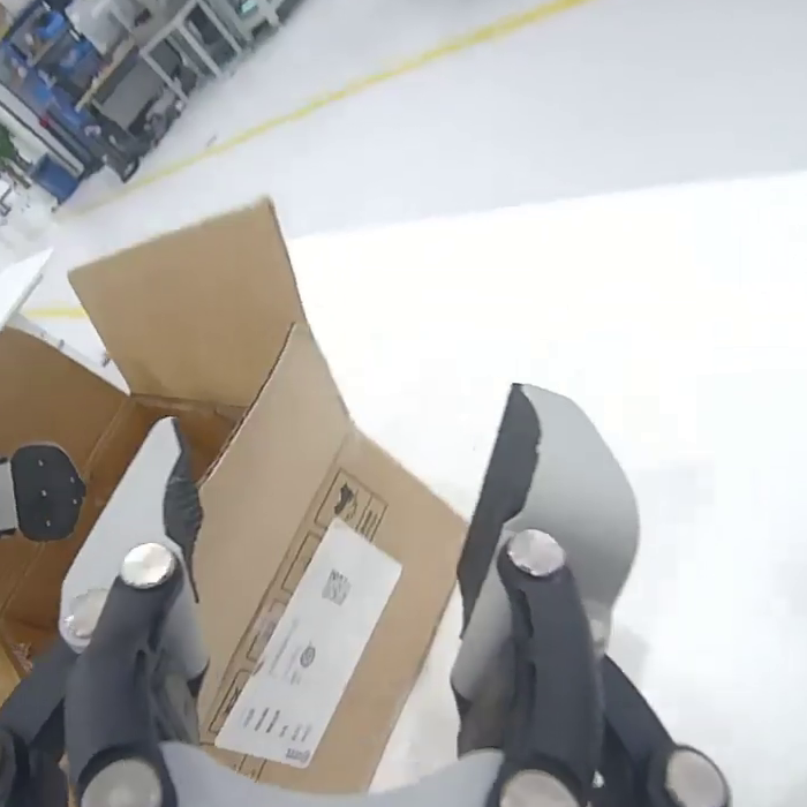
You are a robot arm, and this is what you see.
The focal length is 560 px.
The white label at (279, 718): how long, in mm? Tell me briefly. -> I'd say 116 mm.
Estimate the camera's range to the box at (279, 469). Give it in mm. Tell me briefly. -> Somewhere near 241 mm.
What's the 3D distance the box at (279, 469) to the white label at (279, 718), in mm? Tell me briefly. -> It's about 128 mm.
